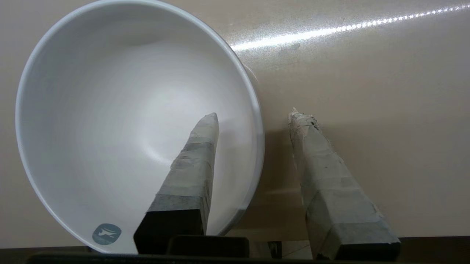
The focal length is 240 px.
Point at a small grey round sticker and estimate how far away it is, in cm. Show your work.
Position in the image: (107, 233)
Opposite edges: (97, 227), (115, 240)
Size in the image = sqrt((115 - 97)^2 + (240 - 227)^2) = 22 px
Actual size ≈ 1.1 cm
Distance from the camera = focal length * actual size / size in the image = 240 * 1.1 / 22 = 12.0 cm
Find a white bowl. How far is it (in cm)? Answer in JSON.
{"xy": [133, 70], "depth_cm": 12.9}
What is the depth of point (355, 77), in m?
0.137
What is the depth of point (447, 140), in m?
0.136
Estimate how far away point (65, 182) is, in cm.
11.9
